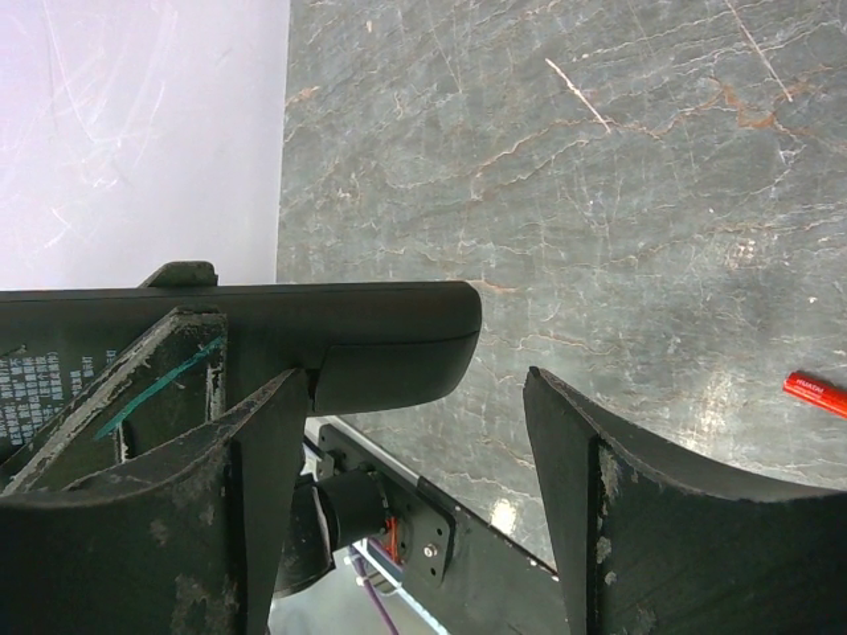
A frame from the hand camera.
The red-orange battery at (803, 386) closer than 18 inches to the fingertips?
Yes.
